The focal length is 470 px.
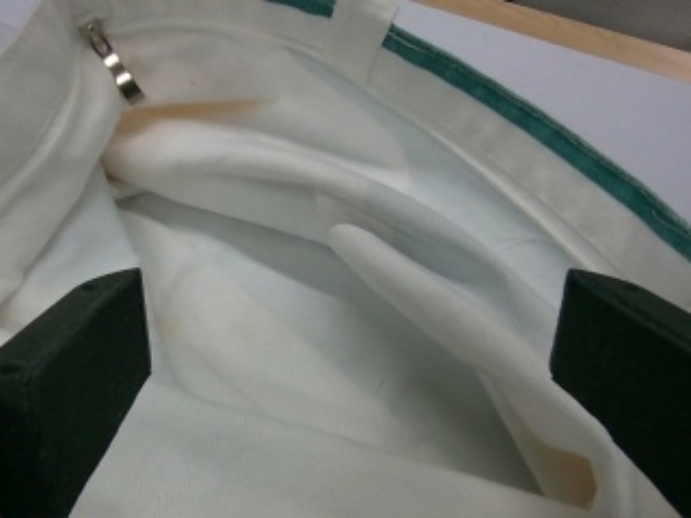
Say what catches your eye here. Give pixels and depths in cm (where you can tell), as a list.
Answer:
- green-trimmed hem [556,156]: 18.8 cm
- small metal ring [113,67]

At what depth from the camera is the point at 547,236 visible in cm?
19.1

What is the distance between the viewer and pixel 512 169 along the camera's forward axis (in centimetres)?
19.4

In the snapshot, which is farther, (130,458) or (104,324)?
(130,458)

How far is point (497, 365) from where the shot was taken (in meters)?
0.159

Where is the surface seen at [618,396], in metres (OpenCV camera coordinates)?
(0.046, 0.023, 0.083)

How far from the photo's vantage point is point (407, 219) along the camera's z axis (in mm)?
181

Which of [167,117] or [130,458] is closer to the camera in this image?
[130,458]

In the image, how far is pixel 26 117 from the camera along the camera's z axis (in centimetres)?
16.3

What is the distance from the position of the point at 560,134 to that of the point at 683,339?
0.131m

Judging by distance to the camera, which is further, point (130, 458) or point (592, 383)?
point (130, 458)

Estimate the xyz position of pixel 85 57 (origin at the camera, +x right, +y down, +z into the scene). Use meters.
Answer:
(-0.109, -0.085, 0.187)

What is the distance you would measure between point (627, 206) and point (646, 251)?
0.059ft

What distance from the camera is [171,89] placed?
217 millimetres

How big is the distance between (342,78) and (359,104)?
14 millimetres

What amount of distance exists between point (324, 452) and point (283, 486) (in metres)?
0.015

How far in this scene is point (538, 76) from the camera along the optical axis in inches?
13.59

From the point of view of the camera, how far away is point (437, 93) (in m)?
0.194
